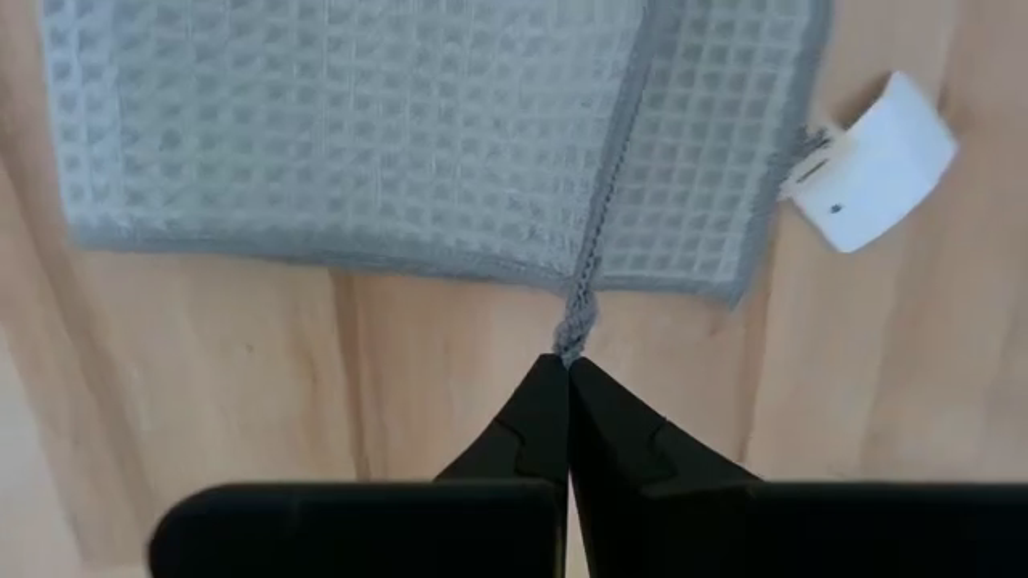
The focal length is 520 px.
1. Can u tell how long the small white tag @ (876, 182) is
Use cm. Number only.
4.8
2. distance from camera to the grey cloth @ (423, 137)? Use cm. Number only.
13.7
